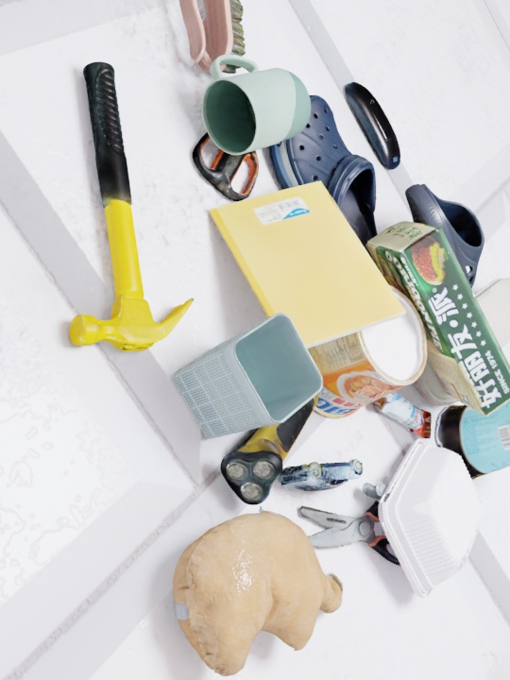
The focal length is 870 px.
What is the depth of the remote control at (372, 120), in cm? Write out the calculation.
Opposite edges: (350, 82), (397, 167)
Physical span parallel to the image plane ~ 13.9 cm
Apparent span = sqrt((397 - 350)**2 + (167 - 82)**2) = 97 px
Depth = focal length * physical span / apparent span = 870 * 13.9 / 97 = 124.7 cm
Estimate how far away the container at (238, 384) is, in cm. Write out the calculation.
Opposite edges: (193, 415), (308, 352)
Physical span parallel to the image plane ~ 13.2 cm
Apparent span = sqrt((308 - 193)**2 + (415 - 352)**2) = 131 px
Depth = focal length * physical span / apparent span = 870 * 13.2 / 131 = 87.7 cm
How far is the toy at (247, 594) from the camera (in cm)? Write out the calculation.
Opposite edges: (186, 639), (313, 546)
Physical span parallel to the image plane ~ 15.5 cm
Apparent span = sqrt((313 - 186)**2 + (639 - 546)**2) = 157 px
Depth = focal length * physical span / apparent span = 870 * 15.5 / 157 = 85.9 cm
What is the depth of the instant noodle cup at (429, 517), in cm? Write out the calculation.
Opposite edges: (423, 438), (423, 595)
Physical span parallel to the image plane ~ 18.9 cm
Apparent span = 595 - 438 = 157 px
Depth = focal length * physical span / apparent span = 870 * 18.9 / 157 = 104.7 cm
